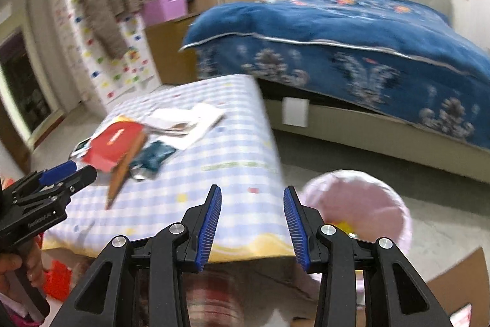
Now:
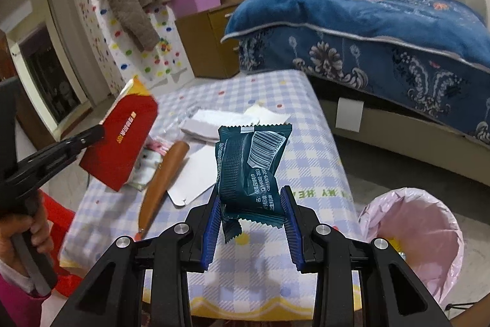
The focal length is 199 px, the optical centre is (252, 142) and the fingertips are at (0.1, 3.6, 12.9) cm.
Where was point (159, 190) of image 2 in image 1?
[124, 171]
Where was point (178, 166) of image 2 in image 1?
[139, 152]
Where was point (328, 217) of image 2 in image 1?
[248, 181]
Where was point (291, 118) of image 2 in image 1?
[230, 112]
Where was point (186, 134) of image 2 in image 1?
[146, 128]
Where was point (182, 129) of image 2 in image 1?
[143, 124]
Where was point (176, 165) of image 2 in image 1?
[138, 152]
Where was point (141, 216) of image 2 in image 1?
[109, 192]
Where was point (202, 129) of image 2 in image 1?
[158, 123]
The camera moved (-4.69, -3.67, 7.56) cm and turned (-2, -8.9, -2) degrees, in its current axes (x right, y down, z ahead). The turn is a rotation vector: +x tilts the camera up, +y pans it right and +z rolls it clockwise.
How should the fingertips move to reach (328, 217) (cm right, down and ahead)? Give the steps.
In image 1: (248, 181)
Lens distortion: too large to triangulate
Depth ~ 19.1 cm
Right of the camera ~ 8.2 cm
Down from the camera ~ 8.0 cm
From the fingertips = (right, down, depth) - fingertips = (8.2, 8.0, 19.1) - (0.1, 3.6, 12.9) = (8.1, 4.4, 6.2) cm
If I closed now, would that point be between the fingertips? no
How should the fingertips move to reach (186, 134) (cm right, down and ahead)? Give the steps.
In image 1: (146, 128)
Lens distortion: too large to triangulate
Depth ~ 33.5 cm
Right of the camera ~ -11.5 cm
Down from the camera ~ -1.6 cm
From the fingertips = (right, down, depth) - fingertips = (-11.5, -1.6, 33.5) - (0.1, 3.6, 12.9) = (-11.6, -5.2, 20.6) cm
If I closed now, would that point be between the fingertips? no
